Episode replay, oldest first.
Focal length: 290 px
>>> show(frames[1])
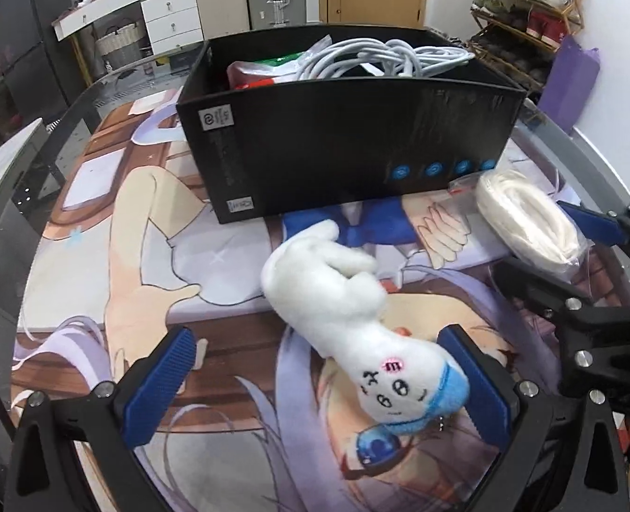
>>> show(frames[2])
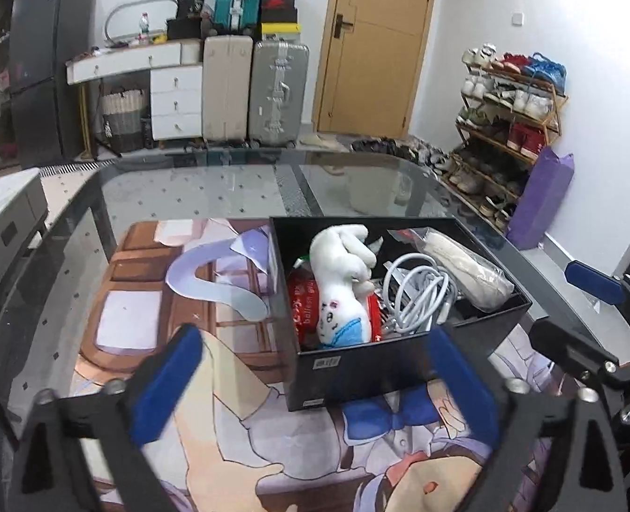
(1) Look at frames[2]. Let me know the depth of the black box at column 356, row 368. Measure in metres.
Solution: 0.143 meters.
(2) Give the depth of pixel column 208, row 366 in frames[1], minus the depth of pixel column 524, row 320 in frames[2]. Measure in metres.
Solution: -0.143 meters.
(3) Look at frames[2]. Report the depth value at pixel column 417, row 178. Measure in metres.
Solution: 0.592 meters.
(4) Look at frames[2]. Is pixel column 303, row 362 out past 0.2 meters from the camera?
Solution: No.
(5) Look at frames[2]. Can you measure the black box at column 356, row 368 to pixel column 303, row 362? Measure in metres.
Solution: 0.033 meters.
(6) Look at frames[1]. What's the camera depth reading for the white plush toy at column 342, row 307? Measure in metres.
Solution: 0.094 meters.
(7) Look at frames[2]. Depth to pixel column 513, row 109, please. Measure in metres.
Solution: 1.086 meters.
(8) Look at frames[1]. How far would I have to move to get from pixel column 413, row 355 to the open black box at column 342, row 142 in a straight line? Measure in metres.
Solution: 0.093 meters.
